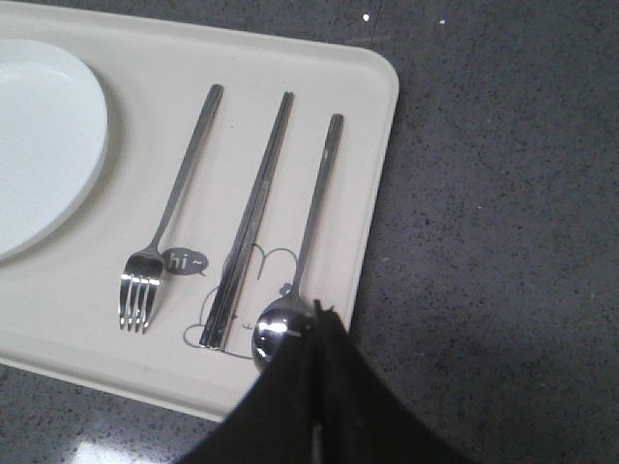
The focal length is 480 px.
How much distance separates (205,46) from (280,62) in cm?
6.2

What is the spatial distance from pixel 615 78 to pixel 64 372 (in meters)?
0.41

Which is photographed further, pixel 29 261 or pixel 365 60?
pixel 365 60

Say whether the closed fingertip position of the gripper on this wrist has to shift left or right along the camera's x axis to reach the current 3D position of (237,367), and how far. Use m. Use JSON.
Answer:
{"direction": "left", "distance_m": 0.043}

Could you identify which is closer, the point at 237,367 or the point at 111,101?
the point at 237,367

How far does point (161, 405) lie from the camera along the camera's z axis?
270mm

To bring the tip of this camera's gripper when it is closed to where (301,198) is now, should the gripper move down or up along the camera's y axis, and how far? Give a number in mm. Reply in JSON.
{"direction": "up", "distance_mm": 47}

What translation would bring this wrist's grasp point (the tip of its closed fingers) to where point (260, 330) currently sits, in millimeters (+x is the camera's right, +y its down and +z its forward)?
(-29, 31, 160)

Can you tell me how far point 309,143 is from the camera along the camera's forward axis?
0.34m

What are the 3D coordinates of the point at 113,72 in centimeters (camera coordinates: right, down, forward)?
(-15.1, -11.6, 37.5)

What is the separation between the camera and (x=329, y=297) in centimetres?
29.1

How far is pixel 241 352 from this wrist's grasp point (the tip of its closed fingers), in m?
0.18

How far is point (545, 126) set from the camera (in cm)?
33.1

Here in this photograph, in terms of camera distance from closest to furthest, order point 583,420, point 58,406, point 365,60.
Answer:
1. point 583,420
2. point 58,406
3. point 365,60

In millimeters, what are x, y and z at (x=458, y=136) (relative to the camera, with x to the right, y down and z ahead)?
(106, -58, 332)

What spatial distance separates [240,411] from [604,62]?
0.38 m

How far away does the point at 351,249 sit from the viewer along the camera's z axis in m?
0.30

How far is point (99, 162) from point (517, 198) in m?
0.28

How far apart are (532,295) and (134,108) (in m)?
0.30

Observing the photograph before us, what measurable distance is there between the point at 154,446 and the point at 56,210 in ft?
0.52

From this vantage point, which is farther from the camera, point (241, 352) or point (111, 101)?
point (111, 101)

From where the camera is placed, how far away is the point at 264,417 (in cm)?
7.3

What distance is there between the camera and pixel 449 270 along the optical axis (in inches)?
11.56

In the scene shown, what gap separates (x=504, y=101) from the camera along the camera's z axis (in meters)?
0.34

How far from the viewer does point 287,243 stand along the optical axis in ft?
1.01

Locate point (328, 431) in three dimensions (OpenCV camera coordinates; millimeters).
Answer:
(4, 35, 79)

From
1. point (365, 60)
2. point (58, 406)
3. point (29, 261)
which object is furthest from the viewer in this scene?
point (365, 60)
